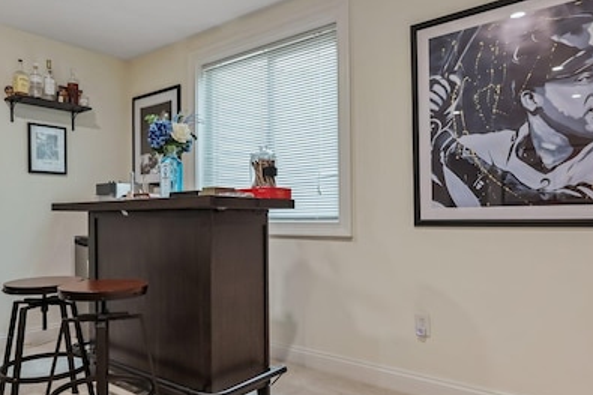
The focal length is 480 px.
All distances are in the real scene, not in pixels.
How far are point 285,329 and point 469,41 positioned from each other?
2017 mm

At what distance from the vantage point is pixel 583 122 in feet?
7.39

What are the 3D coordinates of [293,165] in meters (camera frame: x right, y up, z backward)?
(-0.03, 0.21, -3.30)

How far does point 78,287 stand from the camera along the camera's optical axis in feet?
6.11

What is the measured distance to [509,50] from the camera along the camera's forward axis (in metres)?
2.45

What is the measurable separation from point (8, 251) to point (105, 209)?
154 centimetres

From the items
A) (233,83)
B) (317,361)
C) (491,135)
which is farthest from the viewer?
(233,83)

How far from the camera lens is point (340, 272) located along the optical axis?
9.76 feet

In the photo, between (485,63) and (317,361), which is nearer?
(485,63)

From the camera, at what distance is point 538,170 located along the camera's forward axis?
2.35 m

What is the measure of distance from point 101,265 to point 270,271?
3.73 feet

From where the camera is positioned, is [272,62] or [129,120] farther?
[129,120]

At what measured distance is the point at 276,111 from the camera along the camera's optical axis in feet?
11.2

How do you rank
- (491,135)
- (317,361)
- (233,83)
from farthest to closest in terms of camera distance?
(233,83) → (317,361) → (491,135)

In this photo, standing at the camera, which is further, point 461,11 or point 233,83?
point 233,83

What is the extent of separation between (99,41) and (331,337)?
9.59 feet

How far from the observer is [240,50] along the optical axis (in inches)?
139

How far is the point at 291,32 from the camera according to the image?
3.25 m

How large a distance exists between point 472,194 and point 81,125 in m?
3.12

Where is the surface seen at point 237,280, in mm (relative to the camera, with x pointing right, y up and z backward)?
(-289, -400, -2297)

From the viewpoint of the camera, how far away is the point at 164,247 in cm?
234

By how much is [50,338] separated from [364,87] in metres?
2.99

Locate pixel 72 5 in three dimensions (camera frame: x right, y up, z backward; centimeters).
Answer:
(-151, 129, -316)
